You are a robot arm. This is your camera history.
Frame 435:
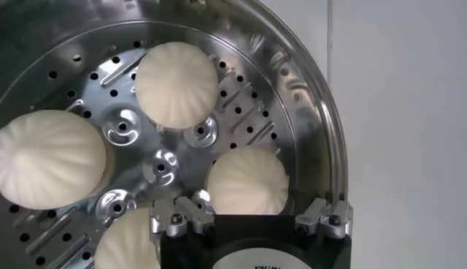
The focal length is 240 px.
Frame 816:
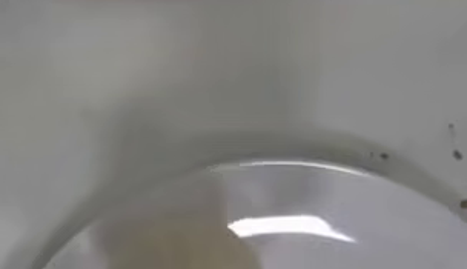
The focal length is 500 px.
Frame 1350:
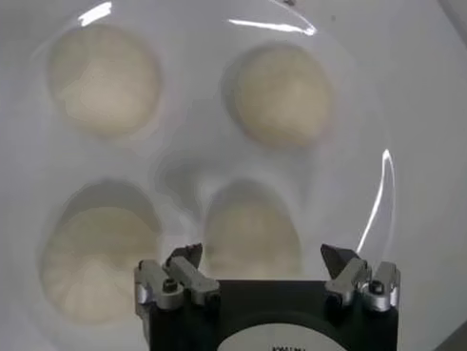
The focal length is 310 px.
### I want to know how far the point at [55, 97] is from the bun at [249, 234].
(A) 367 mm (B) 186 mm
(B) 186 mm

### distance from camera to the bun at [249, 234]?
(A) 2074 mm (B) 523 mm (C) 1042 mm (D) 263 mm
(D) 263 mm

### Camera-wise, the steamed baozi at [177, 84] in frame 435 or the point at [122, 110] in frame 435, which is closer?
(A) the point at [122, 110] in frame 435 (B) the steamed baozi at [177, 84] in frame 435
(B) the steamed baozi at [177, 84] in frame 435

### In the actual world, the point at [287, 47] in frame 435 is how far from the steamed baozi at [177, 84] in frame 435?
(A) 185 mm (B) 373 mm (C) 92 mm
(C) 92 mm

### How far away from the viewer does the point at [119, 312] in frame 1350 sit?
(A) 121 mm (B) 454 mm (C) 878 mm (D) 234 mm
(D) 234 mm

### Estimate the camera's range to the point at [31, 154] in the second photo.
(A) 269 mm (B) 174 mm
(A) 269 mm

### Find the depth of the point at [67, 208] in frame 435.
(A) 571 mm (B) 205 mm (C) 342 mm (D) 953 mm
(B) 205 mm

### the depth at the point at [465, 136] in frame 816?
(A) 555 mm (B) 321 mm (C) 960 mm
(B) 321 mm

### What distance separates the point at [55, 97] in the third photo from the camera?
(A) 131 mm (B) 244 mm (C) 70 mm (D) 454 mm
(B) 244 mm

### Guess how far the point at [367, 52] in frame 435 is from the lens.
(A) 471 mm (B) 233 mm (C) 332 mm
(A) 471 mm

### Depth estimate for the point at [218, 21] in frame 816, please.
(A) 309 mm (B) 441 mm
(A) 309 mm

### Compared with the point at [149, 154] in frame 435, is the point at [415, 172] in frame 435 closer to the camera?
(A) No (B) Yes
(A) No

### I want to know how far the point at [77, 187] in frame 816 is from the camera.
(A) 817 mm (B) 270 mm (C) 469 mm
(B) 270 mm

